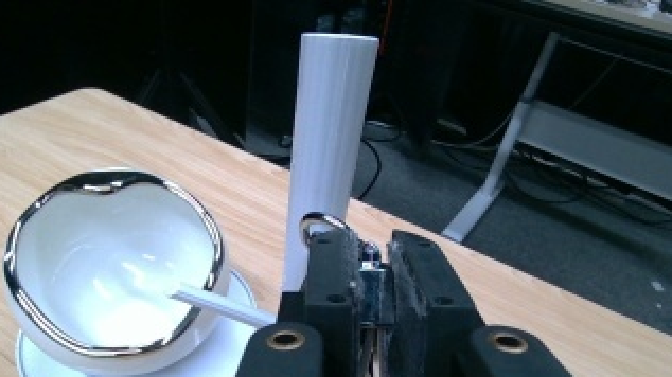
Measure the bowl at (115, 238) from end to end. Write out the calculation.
Real span ≈ 12.4 cm
Opposite edges: (101, 170), (130, 373)
Apparent span = √((130 - 101)² + (373 - 170)²) = 205 px
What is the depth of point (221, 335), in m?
0.344
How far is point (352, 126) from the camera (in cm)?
13.5
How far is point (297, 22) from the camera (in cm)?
144.8
